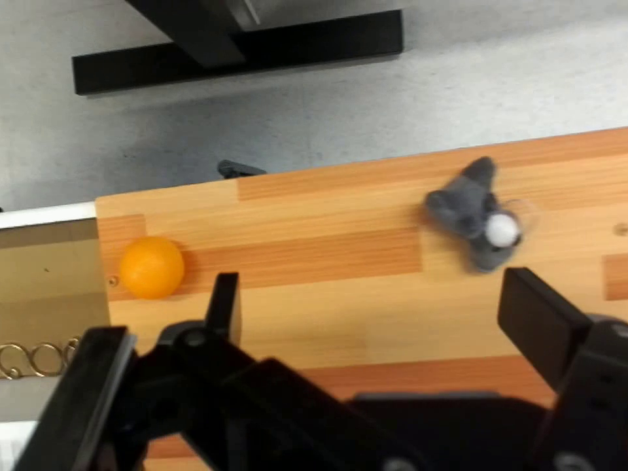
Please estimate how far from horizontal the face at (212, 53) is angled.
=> Roughly 89 deg.
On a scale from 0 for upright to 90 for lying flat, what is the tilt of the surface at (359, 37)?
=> Roughly 89 deg.
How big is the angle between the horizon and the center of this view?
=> Roughly 82 deg.
